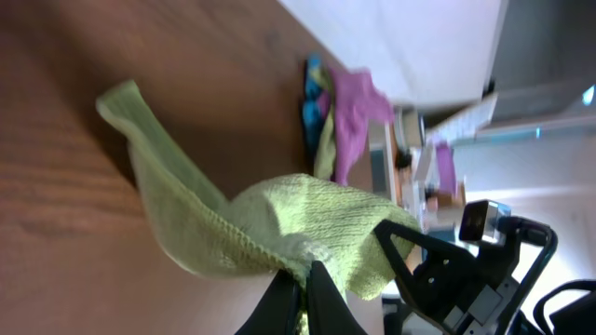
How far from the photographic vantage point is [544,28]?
133.3 centimetres

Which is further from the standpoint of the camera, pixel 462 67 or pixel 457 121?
pixel 457 121

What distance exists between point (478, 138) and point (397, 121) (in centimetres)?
134.0

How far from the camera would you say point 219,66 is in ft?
1.191

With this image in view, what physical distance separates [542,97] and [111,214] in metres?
2.149

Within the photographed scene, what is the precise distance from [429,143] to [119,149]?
4.405 ft

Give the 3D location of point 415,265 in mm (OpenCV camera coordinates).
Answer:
(106, 90, 277)

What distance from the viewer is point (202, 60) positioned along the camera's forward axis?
33.8 centimetres

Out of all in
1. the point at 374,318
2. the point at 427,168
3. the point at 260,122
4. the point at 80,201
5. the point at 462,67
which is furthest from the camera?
the point at 427,168

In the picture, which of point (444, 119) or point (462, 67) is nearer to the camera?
point (462, 67)

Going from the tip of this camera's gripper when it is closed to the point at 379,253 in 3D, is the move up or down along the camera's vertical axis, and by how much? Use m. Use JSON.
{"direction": "down", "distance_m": 0.044}

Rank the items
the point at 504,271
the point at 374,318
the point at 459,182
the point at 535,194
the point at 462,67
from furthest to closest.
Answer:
the point at 535,194, the point at 459,182, the point at 462,67, the point at 374,318, the point at 504,271

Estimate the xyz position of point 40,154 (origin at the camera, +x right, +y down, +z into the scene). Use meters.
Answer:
(-0.172, -0.009, 0.198)

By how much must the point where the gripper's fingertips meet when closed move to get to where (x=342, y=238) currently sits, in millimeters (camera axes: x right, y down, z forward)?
(37, 27, 165)

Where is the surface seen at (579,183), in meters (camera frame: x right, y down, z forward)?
(2.186, 0.125, 2.342)

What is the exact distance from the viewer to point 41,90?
0.202 meters

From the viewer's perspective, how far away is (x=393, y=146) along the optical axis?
4.203 feet

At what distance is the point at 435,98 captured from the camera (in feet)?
3.973

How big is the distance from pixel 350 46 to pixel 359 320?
2.176 ft

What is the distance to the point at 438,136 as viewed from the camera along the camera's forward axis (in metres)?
1.485

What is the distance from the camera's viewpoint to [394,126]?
1302 millimetres

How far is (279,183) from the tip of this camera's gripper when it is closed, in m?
0.133

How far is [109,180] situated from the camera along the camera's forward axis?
0.236 m

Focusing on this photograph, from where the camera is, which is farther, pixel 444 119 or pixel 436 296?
pixel 444 119

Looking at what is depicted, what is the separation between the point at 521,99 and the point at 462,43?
1.280 meters

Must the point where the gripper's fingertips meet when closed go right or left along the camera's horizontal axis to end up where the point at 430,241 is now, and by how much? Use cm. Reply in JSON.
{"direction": "right", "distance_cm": 11.5}

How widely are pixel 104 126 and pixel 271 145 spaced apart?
24.2 cm
